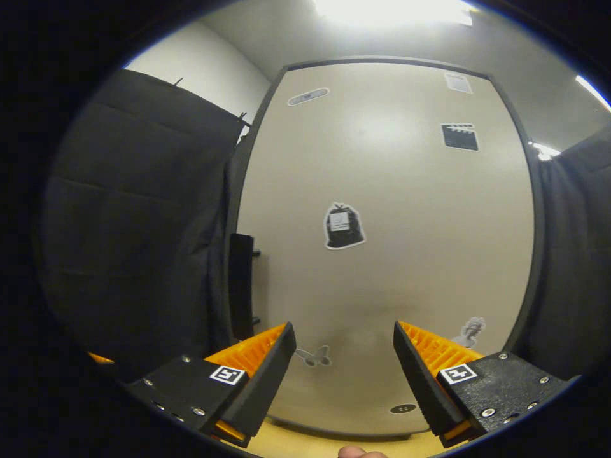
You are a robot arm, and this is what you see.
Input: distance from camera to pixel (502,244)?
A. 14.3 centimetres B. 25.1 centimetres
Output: A.
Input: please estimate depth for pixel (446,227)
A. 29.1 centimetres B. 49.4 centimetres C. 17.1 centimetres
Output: C.
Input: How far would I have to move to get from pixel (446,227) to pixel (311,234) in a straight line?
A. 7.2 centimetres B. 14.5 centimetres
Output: B.
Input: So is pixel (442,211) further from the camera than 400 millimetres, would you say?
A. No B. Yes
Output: A.
